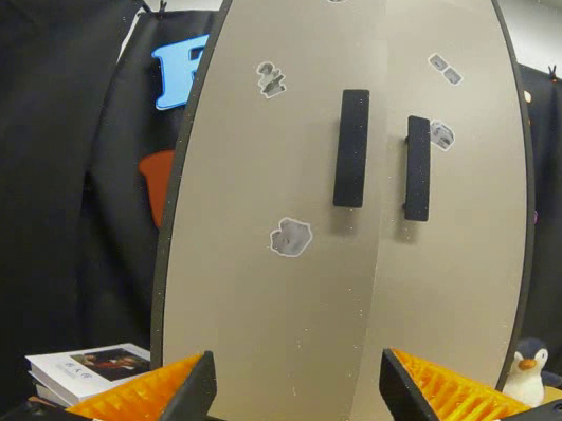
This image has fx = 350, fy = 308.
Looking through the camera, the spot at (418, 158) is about 15.9 inches away.
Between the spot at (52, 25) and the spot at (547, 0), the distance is 98.3 inches.
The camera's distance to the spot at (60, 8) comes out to 25.2 inches.
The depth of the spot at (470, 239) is 15.9 inches.
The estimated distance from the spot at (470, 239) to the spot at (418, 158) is 5.6 inches.
